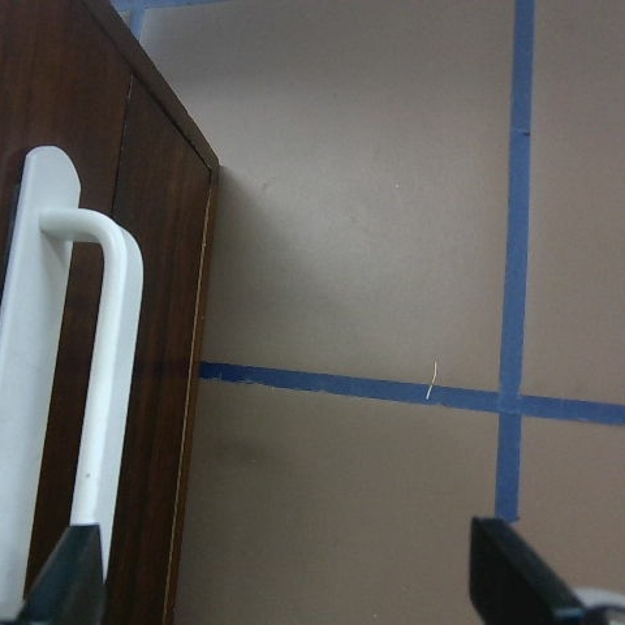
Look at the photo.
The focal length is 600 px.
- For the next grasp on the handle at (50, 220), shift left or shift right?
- left
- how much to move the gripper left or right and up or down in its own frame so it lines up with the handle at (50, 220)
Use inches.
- 2.7 in left, 3.3 in up
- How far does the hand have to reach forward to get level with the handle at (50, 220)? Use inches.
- ~1.3 in
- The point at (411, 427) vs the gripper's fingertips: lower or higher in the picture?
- higher
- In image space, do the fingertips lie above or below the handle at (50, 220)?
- below
